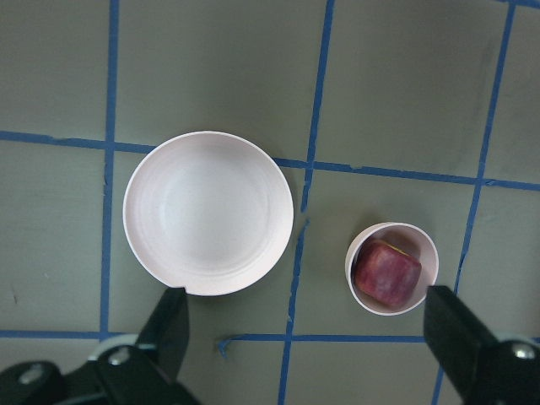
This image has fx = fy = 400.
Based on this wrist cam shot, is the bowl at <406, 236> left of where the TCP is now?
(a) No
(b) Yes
a
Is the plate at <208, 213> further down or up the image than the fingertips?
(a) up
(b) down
a
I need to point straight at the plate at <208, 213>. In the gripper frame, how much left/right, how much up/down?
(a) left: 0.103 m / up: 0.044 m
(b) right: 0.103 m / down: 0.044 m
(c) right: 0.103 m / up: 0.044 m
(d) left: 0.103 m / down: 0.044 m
d
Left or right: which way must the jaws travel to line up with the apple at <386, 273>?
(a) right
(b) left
a
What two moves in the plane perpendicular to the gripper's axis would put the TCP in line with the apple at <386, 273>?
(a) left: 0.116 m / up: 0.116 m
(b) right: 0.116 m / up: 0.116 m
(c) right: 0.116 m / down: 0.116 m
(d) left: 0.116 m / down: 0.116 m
c
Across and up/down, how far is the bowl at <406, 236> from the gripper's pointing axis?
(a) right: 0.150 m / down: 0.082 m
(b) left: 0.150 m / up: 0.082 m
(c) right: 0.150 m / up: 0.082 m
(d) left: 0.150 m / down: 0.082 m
a
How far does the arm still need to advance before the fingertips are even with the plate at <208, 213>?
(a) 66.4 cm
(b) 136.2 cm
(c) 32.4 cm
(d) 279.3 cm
c
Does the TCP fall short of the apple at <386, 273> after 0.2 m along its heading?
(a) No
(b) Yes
b
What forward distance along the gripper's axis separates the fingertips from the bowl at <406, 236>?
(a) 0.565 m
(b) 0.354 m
b
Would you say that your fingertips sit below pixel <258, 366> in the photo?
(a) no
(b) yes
a
